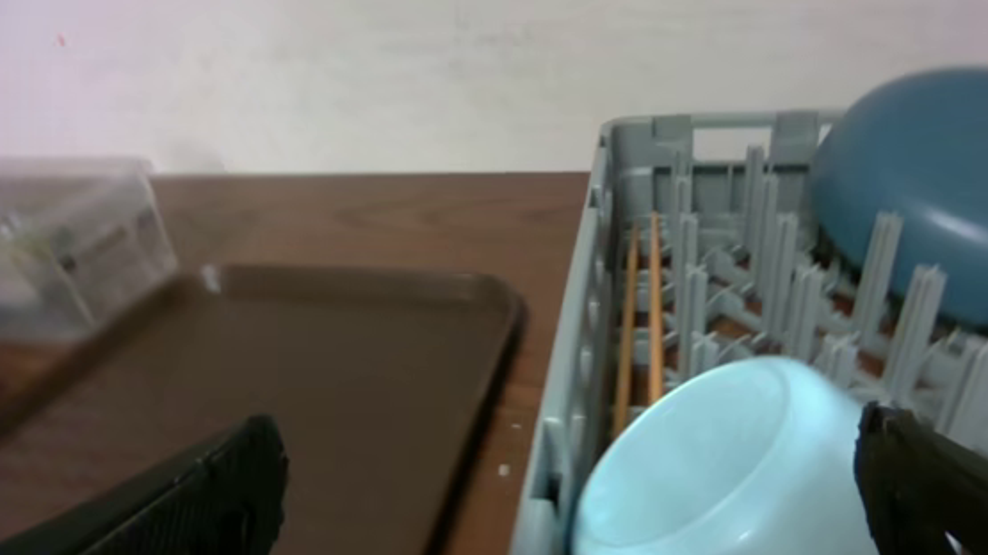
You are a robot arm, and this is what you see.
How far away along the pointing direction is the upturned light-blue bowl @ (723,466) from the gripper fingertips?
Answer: Approximately 59 mm
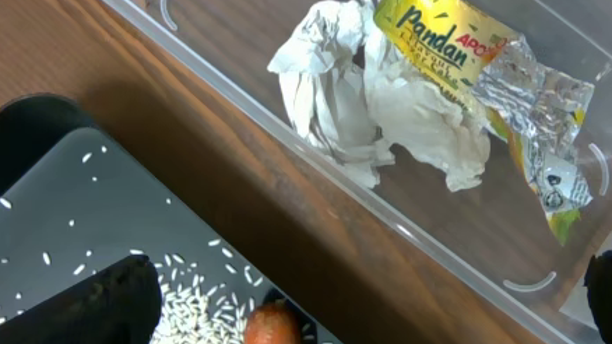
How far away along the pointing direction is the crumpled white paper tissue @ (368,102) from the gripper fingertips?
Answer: Approximately 147 mm
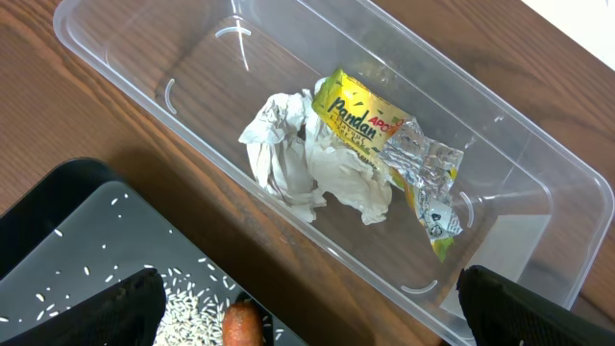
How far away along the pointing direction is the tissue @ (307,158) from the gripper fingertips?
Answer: Approximately 147 mm
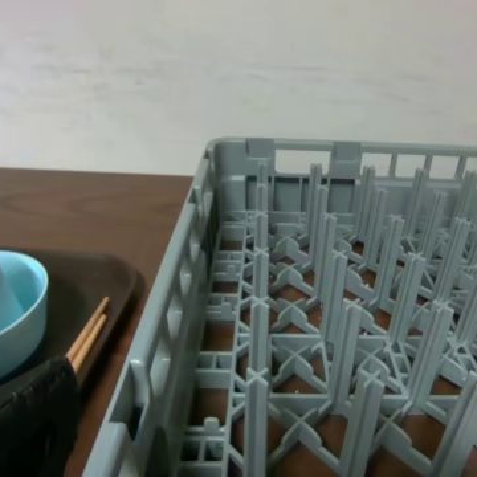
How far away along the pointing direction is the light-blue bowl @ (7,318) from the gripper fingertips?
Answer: Approximately 168 mm
